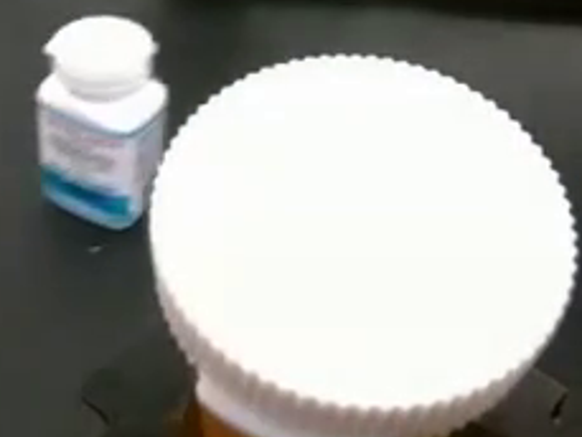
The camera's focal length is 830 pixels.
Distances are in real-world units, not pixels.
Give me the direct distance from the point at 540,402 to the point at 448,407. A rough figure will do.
28mm

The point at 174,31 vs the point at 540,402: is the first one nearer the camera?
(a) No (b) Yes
(a) No

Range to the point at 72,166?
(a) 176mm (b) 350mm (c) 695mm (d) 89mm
(b) 350mm

